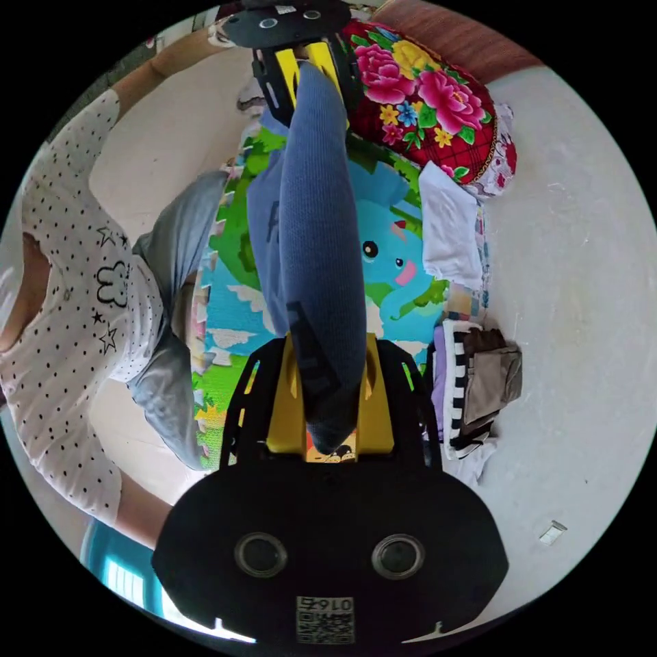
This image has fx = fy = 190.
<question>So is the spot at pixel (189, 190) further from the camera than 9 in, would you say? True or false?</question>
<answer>True.</answer>
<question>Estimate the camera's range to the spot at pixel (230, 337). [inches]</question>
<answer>14.3 in, roughly.</answer>
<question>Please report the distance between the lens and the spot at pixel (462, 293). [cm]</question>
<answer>Depth: 57.8 cm.</answer>
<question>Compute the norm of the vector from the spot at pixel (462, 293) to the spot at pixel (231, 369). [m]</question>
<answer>I'd say 0.733 m.</answer>
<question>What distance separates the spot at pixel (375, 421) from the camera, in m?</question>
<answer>0.067 m.</answer>
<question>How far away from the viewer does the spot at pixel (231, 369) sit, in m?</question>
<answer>Depth: 0.368 m.</answer>
